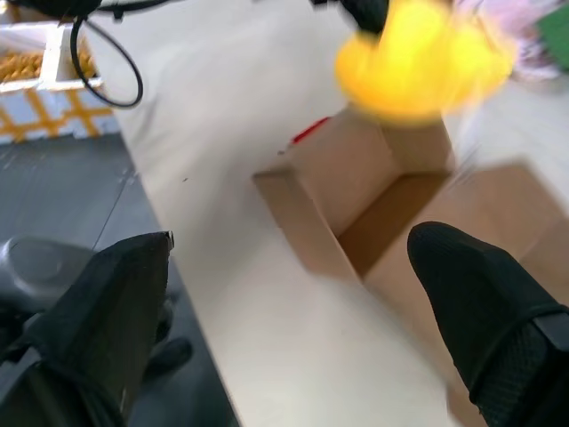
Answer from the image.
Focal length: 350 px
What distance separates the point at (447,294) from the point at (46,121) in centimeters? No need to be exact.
146 cm
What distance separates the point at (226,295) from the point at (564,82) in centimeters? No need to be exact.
49 cm
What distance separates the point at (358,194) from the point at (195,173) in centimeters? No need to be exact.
15 cm
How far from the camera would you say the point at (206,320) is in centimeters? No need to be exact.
About 25 cm.
